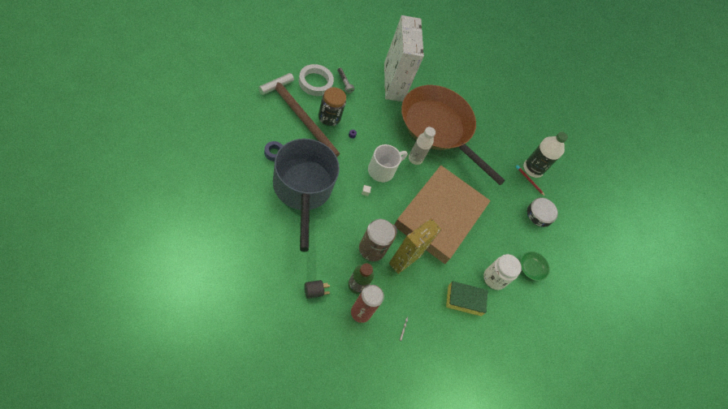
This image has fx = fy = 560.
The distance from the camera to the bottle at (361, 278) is 134 cm.
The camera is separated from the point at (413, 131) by 170 cm.
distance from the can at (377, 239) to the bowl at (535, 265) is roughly 50 cm
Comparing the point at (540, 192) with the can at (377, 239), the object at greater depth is the point at (540, 192).
